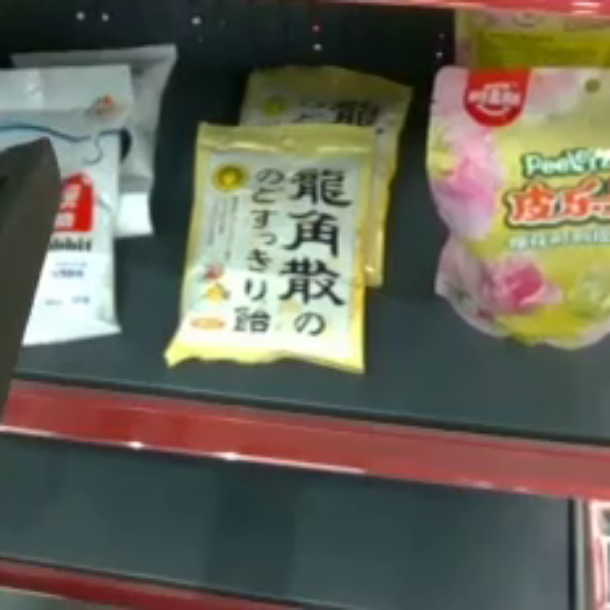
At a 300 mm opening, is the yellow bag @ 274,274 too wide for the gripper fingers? No.
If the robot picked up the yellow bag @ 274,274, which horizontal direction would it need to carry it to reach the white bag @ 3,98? Left.
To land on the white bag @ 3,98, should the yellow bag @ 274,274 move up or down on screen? Up.
